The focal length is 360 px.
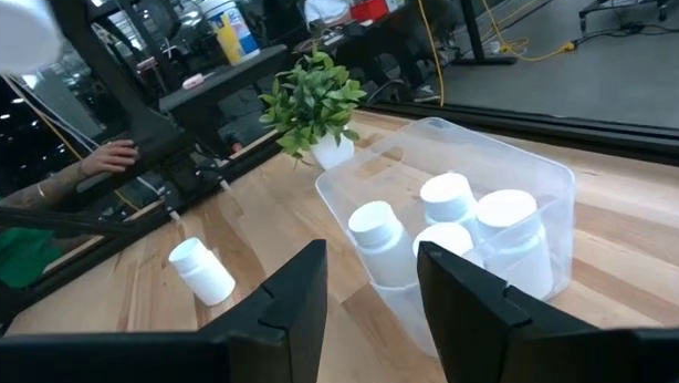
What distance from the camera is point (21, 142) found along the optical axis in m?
3.07

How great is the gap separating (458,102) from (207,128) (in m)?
2.25

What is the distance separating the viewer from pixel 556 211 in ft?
0.64

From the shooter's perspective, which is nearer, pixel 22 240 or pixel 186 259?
pixel 186 259

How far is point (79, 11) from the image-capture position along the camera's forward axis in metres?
0.54

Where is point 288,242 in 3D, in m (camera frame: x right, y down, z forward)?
(-0.063, 0.063, 0.442)

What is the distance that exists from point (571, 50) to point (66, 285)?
132.79 inches

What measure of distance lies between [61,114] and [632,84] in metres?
4.31

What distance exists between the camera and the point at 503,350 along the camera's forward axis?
0.06 m

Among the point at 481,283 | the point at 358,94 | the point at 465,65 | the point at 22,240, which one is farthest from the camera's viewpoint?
the point at 465,65

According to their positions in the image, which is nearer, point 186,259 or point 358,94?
point 186,259

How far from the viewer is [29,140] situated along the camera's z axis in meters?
3.09

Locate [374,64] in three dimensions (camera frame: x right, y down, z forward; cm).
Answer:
(30.0, -108.4, 307.2)

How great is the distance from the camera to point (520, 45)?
3209 millimetres

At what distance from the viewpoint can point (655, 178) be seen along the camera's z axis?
0.910 feet

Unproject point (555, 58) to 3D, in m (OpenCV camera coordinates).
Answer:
(1.687, -1.039, 2.756)

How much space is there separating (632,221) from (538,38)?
3.61m

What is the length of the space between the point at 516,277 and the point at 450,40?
3882mm

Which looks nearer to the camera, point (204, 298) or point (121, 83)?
point (204, 298)

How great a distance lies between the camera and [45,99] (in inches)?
122.86

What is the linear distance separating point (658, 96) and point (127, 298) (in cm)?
246.2

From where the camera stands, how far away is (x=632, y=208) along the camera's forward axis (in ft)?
0.87

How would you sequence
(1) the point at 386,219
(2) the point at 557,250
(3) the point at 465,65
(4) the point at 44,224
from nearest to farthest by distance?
(2) the point at 557,250 < (1) the point at 386,219 < (4) the point at 44,224 < (3) the point at 465,65
